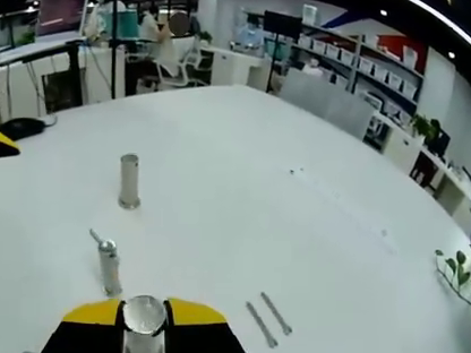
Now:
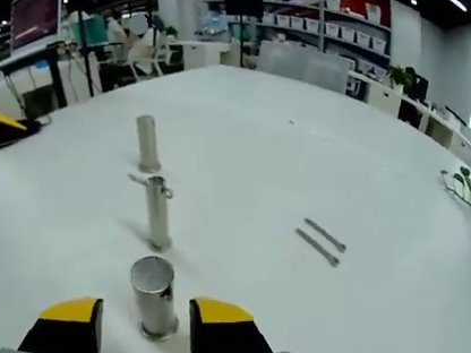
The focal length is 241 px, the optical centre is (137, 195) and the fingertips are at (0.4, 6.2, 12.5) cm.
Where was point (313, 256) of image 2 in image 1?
[255, 333]
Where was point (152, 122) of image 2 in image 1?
[135, 164]
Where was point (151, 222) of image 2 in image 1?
[103, 275]
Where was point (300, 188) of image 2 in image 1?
[271, 254]
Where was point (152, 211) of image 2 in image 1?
[103, 269]
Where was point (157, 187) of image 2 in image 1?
[108, 254]
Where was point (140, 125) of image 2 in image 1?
[124, 165]
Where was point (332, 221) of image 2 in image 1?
[289, 298]
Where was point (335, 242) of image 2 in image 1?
[282, 323]
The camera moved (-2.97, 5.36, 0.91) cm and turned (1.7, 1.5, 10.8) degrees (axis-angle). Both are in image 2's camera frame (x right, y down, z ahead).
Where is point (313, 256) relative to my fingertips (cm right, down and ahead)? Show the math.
Same point in image 1: (255, 333)
Lens distortion: too large to triangulate
Depth ≈ 15.8 cm
Right of the camera ≈ 14.7 cm
Down from the camera ≈ 5.1 cm
Offset = (right, down, depth) - fingertips = (14.7, 5.1, 15.8) - (0.4, 6.2, 12.5) = (14.3, -1.1, 3.3) cm
Between the fingers? no
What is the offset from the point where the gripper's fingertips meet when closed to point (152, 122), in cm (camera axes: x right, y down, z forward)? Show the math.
Same point in image 1: (135, 164)
Lens distortion: small
Without the rotation = (135, 164) rotated by (-1.7, -1.5, -10.8) degrees = (124, 173)
Disparity in y = 173 - 122 = 51 px
Pixels from centre = 173 - 195 = -22 px
Depth = (focal length * move down - pixels from centre * move ahead) / disparity = (241 * 5.36 - (-22) * 0.91) / 51 = (1291.76 - (-20.02)) / 51 = 1311.78 / 51 = 25.7 cm
Right of the camera ≈ 1.6 cm
Down from the camera ≈ -8.0 cm
Offset = (right, down, depth) - fingertips = (1.6, -8.0, 25.7) - (0.4, 6.2, 12.5) = (1.2, -14.2, 13.2) cm
Between the fingers? no
